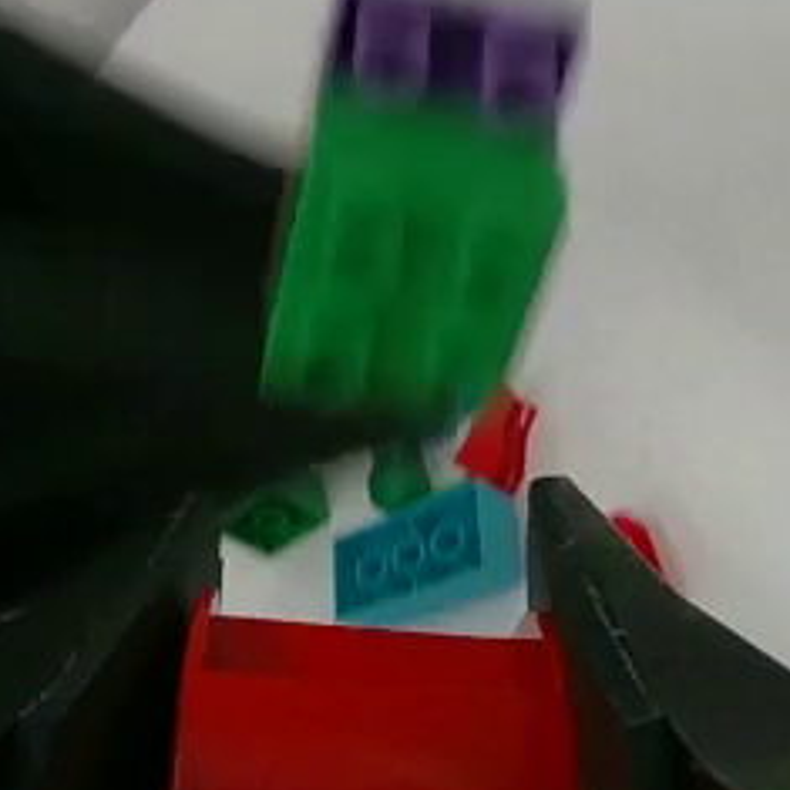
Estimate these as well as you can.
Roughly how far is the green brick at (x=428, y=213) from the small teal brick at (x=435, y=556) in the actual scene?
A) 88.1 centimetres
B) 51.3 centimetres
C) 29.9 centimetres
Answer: C
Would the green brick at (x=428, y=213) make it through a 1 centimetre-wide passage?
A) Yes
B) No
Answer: B
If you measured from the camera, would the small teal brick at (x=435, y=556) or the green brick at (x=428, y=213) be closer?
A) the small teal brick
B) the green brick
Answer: B
